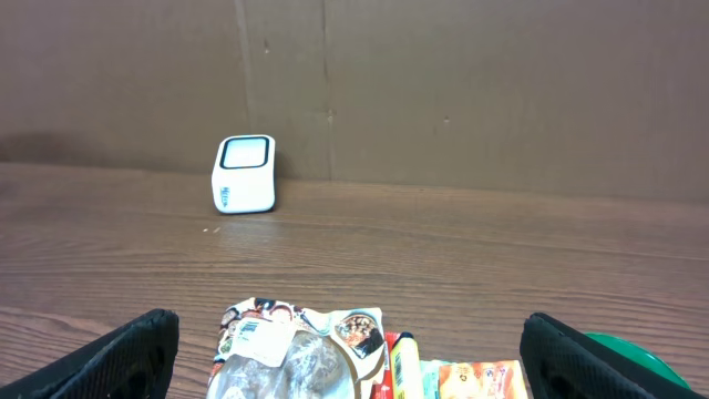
| claw alignment to the bag seen at column 294, row 349 (cm) | left by 4.5, then down by 15.0 |
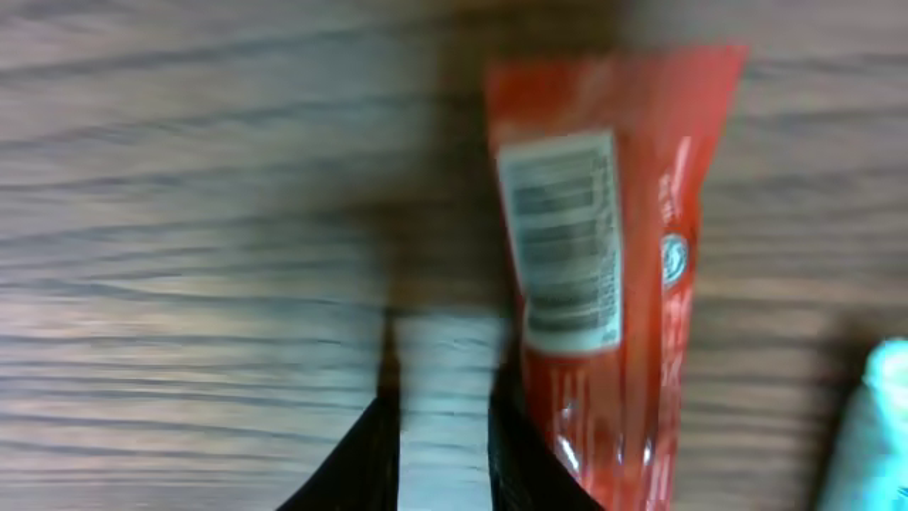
| claw alignment to the red packet seen at column 610, row 256 (cm) | right by 2.5, then up by 4.1 |
